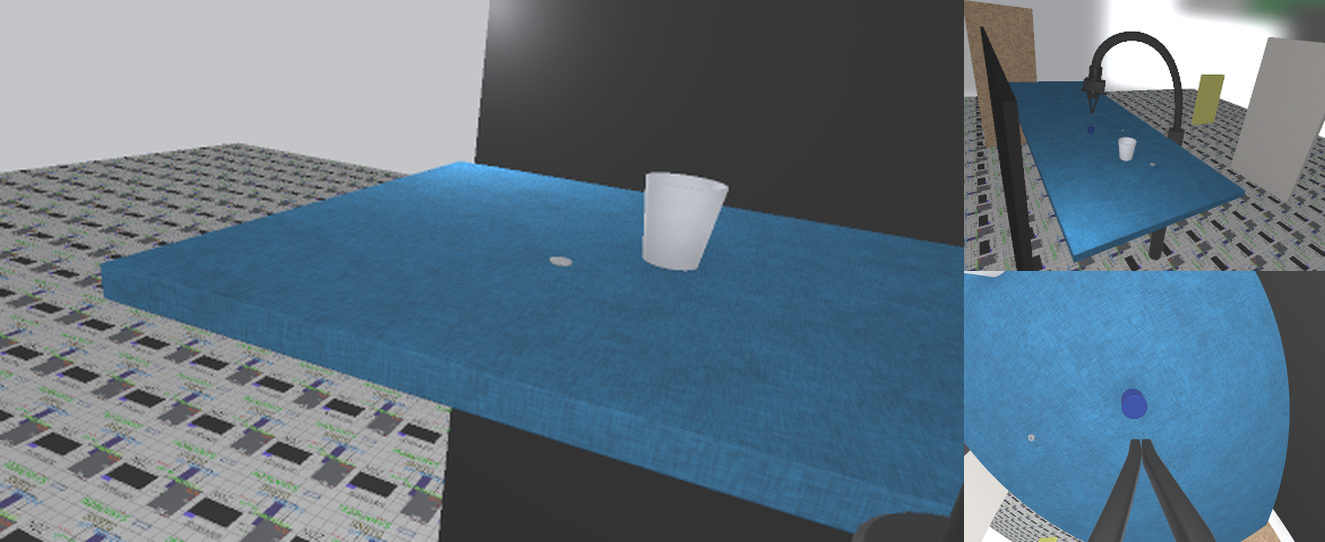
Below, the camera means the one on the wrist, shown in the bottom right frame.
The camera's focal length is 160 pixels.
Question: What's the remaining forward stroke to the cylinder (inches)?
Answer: 3.0 inches.

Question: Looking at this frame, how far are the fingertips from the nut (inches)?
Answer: 7.8 inches.

